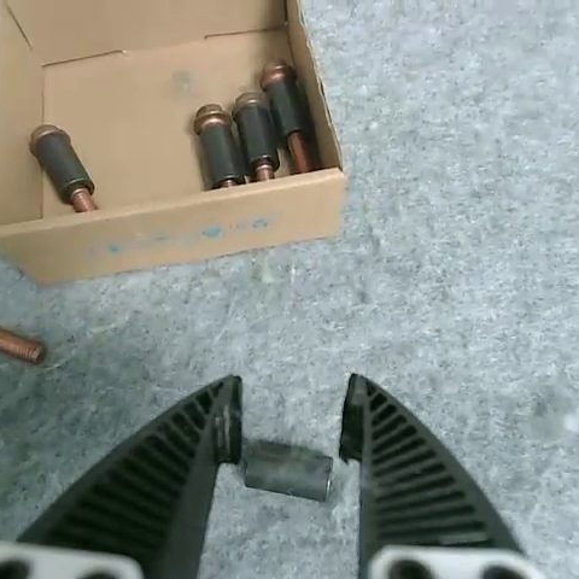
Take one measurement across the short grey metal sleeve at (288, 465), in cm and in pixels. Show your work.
Physical span ≈ 1.8 cm
Endpoints: (283, 494), (292, 447)
Span in pixels = sqrt((292 - 283)^2 + (494 - 447)^2) = 48 px
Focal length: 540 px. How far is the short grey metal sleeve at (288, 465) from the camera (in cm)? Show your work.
Depth = focal length * physical span / span in pixels = 540 * 1.8 / 48 = 20.2 cm
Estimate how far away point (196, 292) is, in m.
0.264
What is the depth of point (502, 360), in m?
0.243
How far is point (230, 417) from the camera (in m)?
0.109
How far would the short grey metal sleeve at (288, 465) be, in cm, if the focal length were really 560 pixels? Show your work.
Depth = focal length * physical span / span in pixels = 560 * 1.8 / 48 = 21.0 cm
